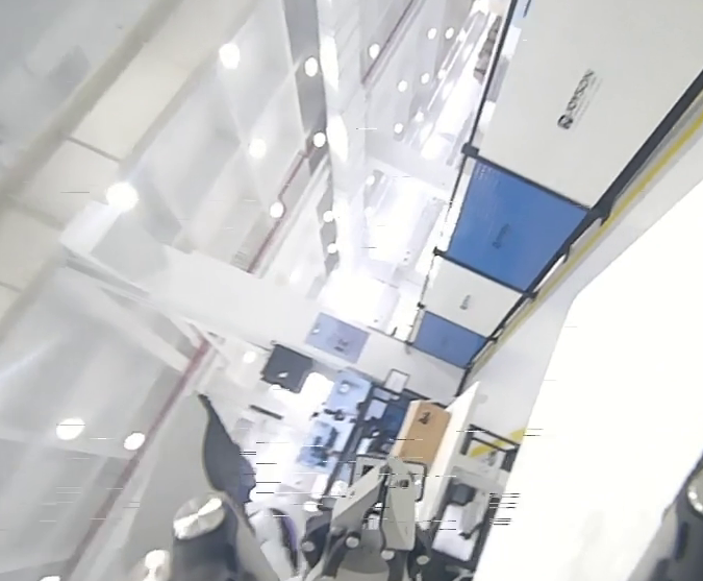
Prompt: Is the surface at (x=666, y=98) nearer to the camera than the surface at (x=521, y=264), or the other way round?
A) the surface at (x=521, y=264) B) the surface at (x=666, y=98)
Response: B

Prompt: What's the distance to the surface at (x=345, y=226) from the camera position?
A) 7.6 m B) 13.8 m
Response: A

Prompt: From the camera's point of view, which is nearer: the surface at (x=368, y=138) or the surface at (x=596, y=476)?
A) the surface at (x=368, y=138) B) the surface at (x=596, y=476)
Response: B

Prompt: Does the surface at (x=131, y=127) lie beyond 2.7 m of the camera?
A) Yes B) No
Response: A

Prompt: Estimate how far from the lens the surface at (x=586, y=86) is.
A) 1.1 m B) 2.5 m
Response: B

